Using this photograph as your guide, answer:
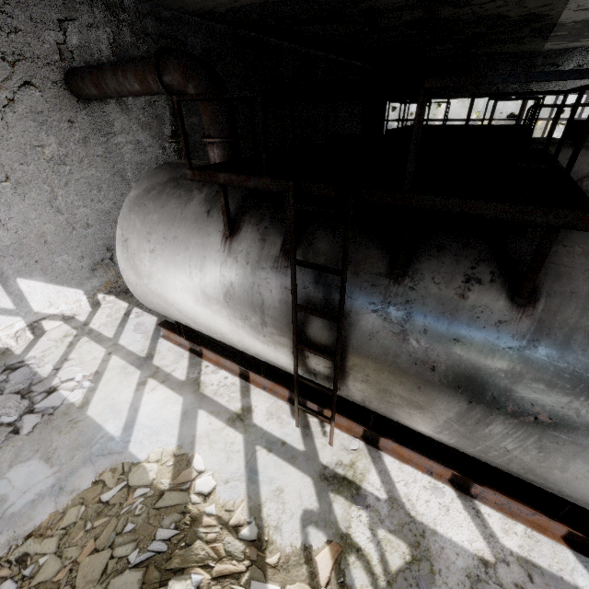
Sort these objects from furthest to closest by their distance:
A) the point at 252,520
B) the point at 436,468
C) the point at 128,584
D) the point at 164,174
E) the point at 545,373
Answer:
the point at 164,174
the point at 436,468
the point at 252,520
the point at 128,584
the point at 545,373

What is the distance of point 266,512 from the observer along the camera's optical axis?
13.0ft

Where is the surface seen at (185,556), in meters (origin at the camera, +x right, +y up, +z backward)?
(-1.19, -2.87, -3.23)

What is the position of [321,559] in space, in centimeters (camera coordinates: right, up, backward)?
(32, -316, -352)

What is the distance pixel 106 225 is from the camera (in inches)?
313

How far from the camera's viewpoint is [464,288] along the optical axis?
2.88 meters

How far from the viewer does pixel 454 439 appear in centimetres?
344

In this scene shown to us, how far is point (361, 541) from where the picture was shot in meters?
3.67

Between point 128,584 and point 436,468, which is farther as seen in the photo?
point 436,468

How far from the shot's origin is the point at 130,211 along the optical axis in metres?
5.39

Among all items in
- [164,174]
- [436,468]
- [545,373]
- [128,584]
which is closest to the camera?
[545,373]

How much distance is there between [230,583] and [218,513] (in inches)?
38.1

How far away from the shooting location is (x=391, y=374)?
3342 millimetres

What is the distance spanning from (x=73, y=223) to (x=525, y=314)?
9063 millimetres

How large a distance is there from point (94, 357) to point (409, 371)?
6.65 meters

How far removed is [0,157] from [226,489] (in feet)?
25.0

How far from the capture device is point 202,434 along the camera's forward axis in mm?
4930

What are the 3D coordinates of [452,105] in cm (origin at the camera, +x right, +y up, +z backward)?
(1924, 2306, -3591)

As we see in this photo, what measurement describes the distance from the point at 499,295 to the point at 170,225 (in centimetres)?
462

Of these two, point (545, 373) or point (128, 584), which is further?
point (128, 584)

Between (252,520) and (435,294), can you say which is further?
(252,520)

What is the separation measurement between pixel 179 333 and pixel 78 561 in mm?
3784

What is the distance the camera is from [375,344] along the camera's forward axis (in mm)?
3316
